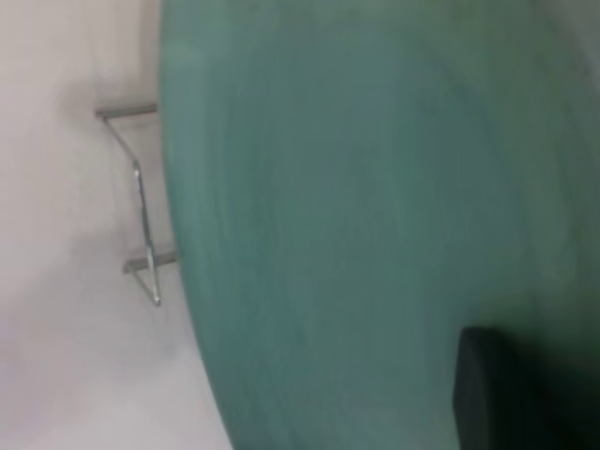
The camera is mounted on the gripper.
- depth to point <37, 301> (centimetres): 32.0
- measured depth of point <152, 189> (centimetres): 33.2
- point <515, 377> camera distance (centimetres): 10.2
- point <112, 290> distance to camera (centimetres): 33.4
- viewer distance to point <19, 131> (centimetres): 29.9
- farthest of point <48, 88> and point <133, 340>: point <133, 340>
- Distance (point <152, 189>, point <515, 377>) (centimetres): 26.4
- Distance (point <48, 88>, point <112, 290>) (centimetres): 11.6
